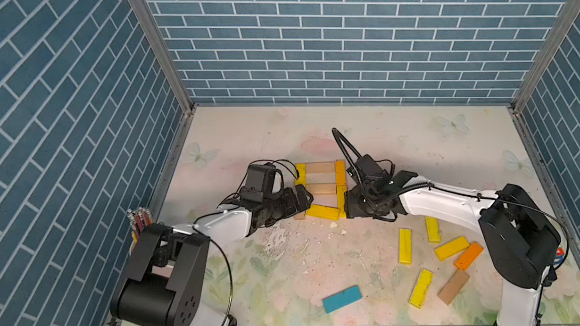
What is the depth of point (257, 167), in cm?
75.0
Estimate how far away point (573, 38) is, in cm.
99.9
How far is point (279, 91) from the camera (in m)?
1.22
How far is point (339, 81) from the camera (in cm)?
119.8
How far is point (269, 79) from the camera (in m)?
1.20
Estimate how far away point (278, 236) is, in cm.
92.5
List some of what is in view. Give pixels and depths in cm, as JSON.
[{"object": "teal block", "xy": [337, 300], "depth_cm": 81.9}, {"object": "tan wooden block", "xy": [314, 171], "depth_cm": 106.0}, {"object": "yellow block", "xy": [418, 294], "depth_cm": 82.7}, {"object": "pen holder cup with pens", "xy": [140, 217], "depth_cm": 77.4}, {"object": "yellow block diagonal", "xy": [455, 246], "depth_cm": 90.5}, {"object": "tan wooden block", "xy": [453, 286], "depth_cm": 84.3}]
